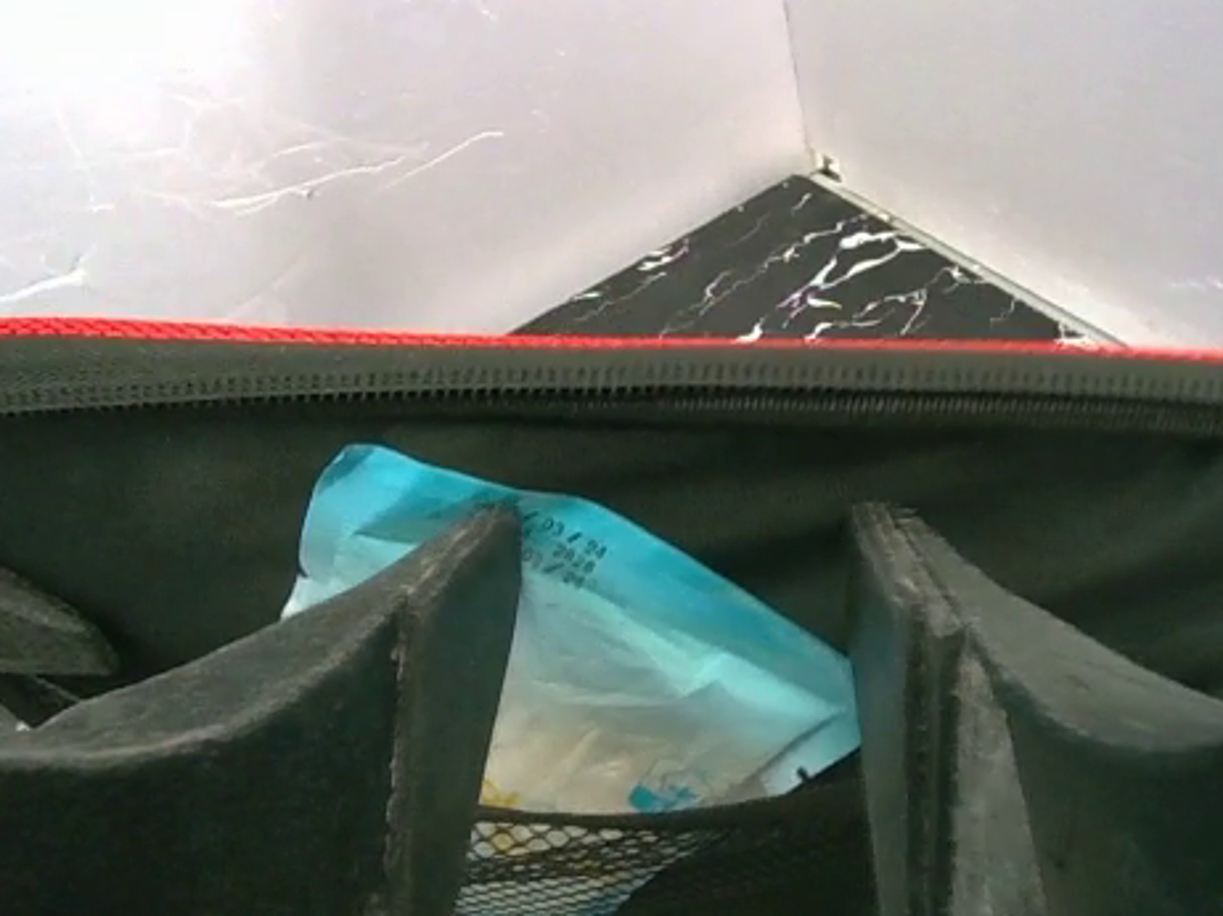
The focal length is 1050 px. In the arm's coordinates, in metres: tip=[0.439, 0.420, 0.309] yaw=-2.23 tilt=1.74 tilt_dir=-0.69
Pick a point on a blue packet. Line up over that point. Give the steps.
Blue packet: at (663, 694)
Where the gripper would land: (681, 518)
Offset right in the picture ~ -0.008 m
Offset up in the picture ~ -0.008 m
Picture right, in the arm's axes = (cos(yaw), sin(yaw)) = (cos(-2.23), sin(-2.23)) = (-0.612, -0.790)
Picture up, in the arm's axes = (-sin(yaw), cos(yaw)) = (0.790, -0.612)
Move = offset right * picture right + offset up * picture up = -0.008 * (-0.612, -0.790) + (-0.008) * (0.790, -0.612) = (-0.001, 0.011) m
New position = tip + move = (0.439, 0.420) + (-0.001, 0.011) = (0.438, 0.431) m
Distance to move = sqrt((-0.001)**2 + 0.011**2) = 0.011 m
Lined up before the move (within 0.02 m)? 0.011 < 0.02, so yes
